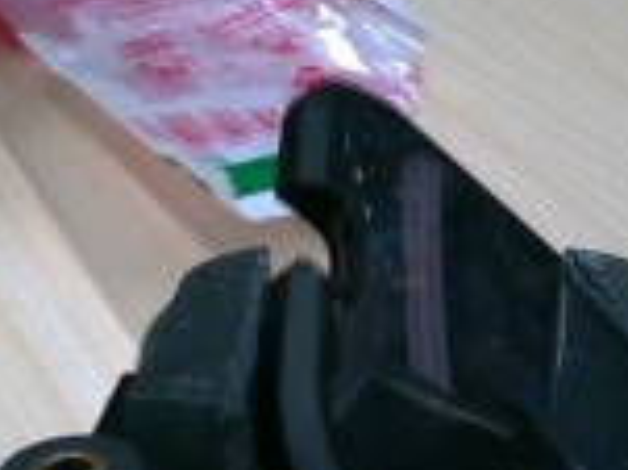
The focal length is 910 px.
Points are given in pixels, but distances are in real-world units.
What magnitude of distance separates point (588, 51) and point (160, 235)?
0.238 m

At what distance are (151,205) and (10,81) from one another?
75 mm

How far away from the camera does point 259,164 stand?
0.837ft

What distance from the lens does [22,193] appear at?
275 mm

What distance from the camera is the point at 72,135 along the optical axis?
300mm

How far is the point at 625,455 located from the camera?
0.271ft

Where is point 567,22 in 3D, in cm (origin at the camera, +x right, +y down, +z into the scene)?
(12.1, -10.1, 43.2)

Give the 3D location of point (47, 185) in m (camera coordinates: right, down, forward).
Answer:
(-0.081, -0.015, 0.281)

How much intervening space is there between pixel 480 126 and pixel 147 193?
5.40 inches

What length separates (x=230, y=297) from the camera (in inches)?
3.53

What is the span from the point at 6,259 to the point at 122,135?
68mm

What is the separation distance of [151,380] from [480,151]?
28.0 centimetres

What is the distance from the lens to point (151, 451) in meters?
0.072

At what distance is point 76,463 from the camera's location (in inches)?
2.71

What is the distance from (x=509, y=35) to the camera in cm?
41.0

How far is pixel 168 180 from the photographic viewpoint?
293 mm

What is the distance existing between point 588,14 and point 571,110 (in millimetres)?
91

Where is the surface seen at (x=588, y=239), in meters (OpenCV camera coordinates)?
(0.097, 0.002, 0.317)
